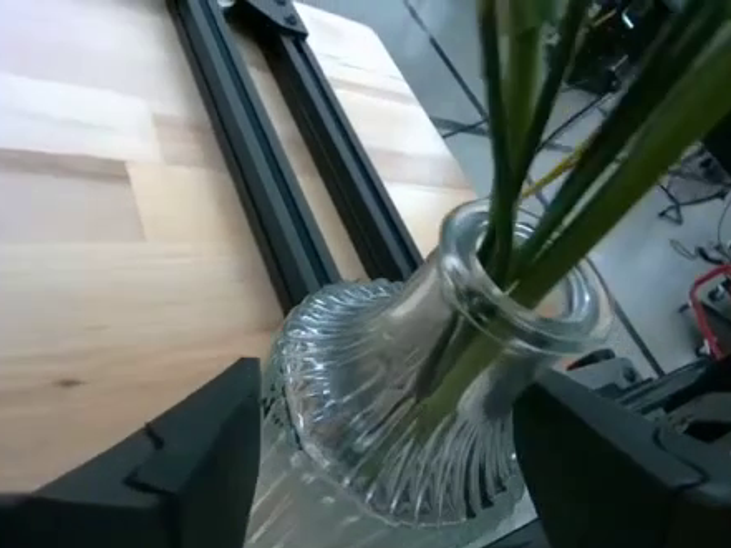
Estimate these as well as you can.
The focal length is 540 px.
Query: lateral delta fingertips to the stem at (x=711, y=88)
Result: Right: 1.4 inches.
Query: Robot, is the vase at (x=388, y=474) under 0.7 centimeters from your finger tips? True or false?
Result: False.
